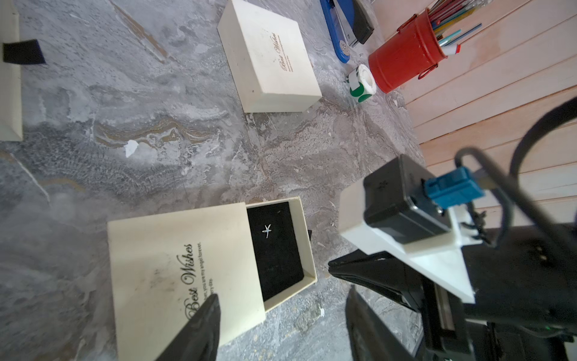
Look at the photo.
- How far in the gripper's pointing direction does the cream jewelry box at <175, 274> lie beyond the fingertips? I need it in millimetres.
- approx. 17 millimetres
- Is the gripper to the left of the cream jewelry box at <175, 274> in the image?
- nope
